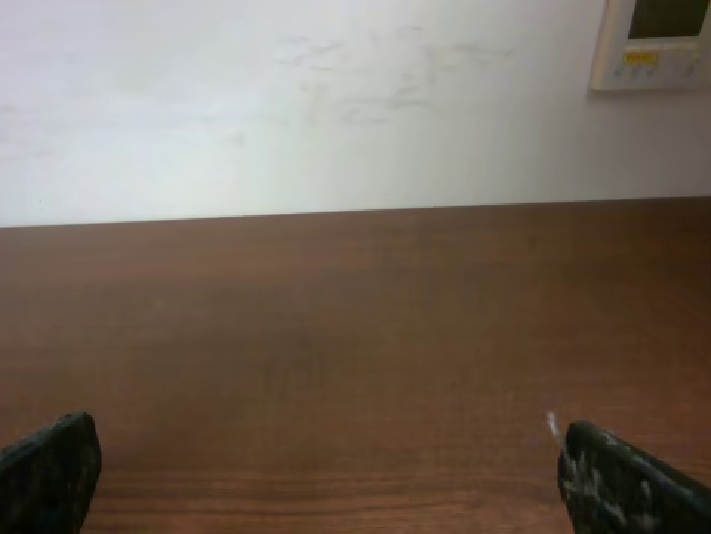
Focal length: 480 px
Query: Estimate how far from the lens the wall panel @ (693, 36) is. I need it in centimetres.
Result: 56.2 cm.
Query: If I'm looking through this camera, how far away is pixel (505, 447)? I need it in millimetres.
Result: 301 mm.
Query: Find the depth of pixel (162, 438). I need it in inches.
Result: 12.1 in.
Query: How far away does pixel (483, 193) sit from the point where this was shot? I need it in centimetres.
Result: 63.7 cm.
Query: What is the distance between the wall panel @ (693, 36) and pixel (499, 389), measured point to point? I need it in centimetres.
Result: 50.1 cm.
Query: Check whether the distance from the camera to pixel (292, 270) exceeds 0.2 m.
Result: Yep.
